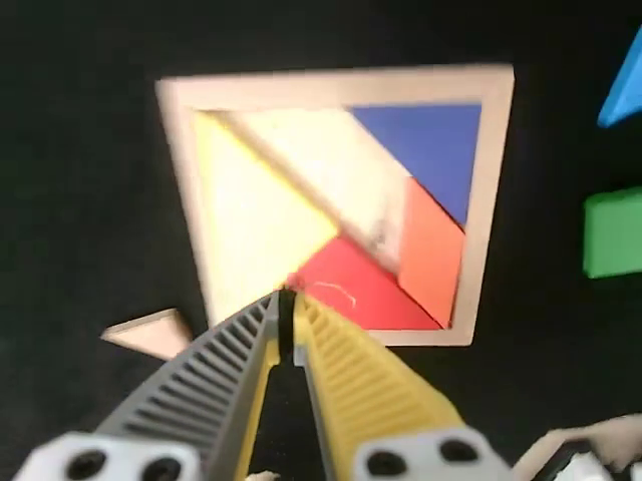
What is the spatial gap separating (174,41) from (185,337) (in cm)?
13.3

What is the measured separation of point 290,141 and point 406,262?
0.240 feet

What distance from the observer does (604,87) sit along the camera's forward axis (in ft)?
0.54

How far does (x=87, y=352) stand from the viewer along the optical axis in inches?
8.98

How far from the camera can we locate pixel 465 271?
0.20 m

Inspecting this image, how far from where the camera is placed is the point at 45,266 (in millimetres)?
206

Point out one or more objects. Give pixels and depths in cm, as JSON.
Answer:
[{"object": "dark blue triangle", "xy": [426, 150], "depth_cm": 17.7}, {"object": "small wood-coloured triangle", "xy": [150, 331], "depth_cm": 21.9}, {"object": "light blue triangle", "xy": [624, 90], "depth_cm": 16.5}, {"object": "green square", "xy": [614, 232], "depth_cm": 18.7}, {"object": "yellow triangle", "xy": [250, 220], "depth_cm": 19.4}, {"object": "square wooden tray", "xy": [331, 85], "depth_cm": 16.7}]

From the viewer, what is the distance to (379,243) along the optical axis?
19.6 cm

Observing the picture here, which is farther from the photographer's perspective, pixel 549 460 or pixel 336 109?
pixel 549 460

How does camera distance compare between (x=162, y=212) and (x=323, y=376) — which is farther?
(x=162, y=212)

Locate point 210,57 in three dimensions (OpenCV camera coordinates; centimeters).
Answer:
(-4.0, -6.6, 16.3)

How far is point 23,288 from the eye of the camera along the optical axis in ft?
0.69

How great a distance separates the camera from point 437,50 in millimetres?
161

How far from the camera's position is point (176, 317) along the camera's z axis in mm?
216

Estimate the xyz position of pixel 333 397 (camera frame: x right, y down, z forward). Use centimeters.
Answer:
(0.3, 3.1, 9.1)

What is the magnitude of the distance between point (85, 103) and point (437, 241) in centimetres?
15.0

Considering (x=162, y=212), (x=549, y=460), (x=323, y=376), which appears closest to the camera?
(x=323, y=376)

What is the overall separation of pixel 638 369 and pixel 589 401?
2.9cm
